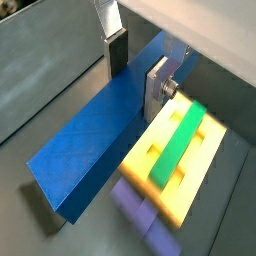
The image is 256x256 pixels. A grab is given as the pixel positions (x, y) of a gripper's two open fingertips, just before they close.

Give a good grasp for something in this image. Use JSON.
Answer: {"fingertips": [[168, 135], [189, 154]]}

